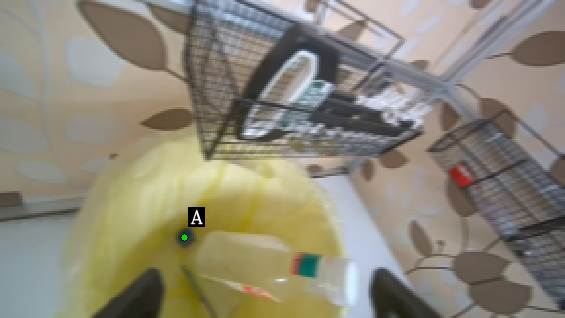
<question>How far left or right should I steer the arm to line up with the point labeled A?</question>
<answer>left by 16.5 cm</answer>
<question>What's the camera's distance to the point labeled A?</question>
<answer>about 43.7 cm</answer>
